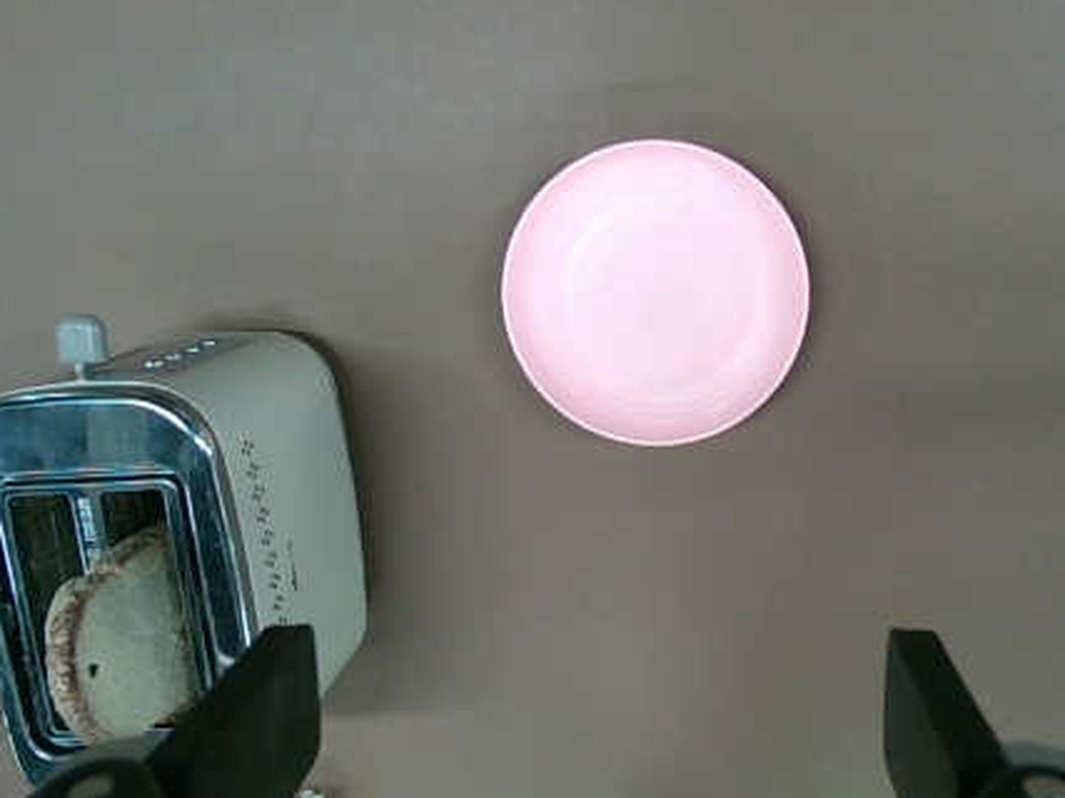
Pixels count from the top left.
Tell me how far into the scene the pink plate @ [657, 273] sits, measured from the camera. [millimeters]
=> 641
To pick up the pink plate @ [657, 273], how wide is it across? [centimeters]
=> 20.0
